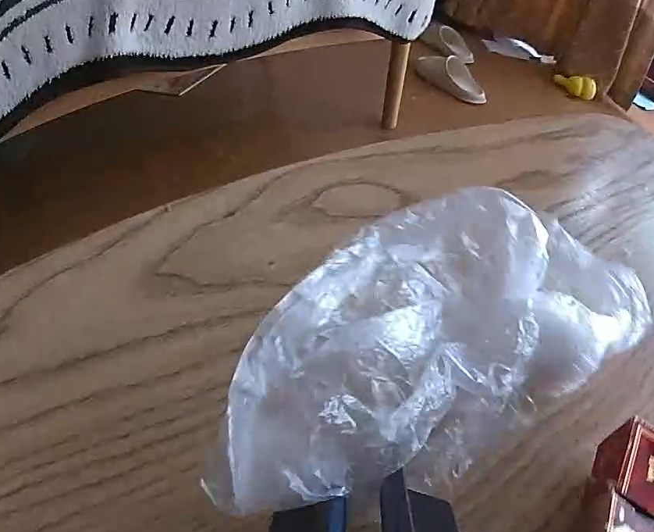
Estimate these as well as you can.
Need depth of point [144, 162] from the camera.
about 97.4 centimetres
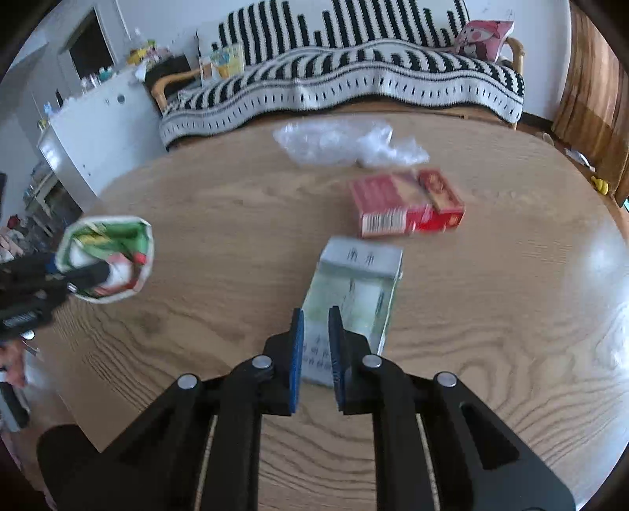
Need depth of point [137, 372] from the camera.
about 16.4 centimetres
